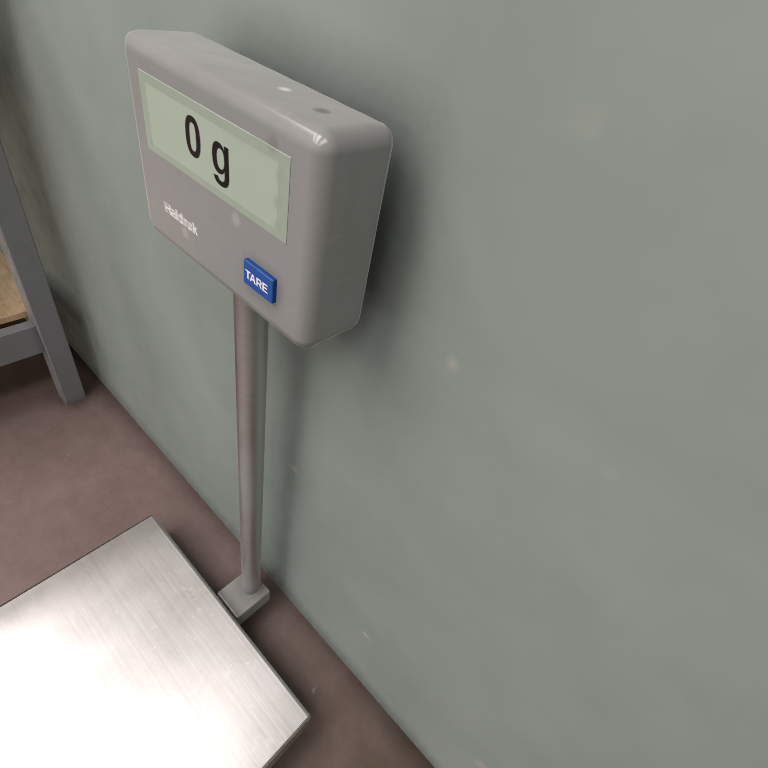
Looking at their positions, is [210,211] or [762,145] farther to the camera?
[210,211]

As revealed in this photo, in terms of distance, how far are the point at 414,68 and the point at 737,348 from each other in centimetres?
24.3

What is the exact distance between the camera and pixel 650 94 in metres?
0.22

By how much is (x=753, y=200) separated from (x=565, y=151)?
0.09 m

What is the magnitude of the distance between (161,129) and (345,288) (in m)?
0.18

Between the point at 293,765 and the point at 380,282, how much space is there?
75.8cm

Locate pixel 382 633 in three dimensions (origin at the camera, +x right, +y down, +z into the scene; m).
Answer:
(-0.002, 0.354, 0.677)

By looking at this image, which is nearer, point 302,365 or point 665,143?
point 665,143

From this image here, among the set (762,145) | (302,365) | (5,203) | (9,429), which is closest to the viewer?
(762,145)

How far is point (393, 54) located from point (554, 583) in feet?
1.34

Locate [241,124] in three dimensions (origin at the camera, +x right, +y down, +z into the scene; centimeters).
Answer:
(-8.6, -15.7, 28.9)

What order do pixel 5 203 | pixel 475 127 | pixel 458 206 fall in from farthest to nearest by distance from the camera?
pixel 5 203 → pixel 458 206 → pixel 475 127

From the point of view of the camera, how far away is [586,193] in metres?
0.26

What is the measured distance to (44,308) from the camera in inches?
37.40

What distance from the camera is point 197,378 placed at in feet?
2.45

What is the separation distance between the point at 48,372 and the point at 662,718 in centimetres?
135.5

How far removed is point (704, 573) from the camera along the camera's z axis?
0.992 feet

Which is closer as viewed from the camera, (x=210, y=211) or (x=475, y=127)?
(x=475, y=127)

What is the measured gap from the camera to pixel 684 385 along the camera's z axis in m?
0.26

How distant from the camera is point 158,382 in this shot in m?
0.89

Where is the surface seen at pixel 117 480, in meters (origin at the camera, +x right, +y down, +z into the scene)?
(-0.564, 0.204, 1.007)

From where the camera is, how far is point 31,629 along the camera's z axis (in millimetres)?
720

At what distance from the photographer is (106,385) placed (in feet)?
3.85
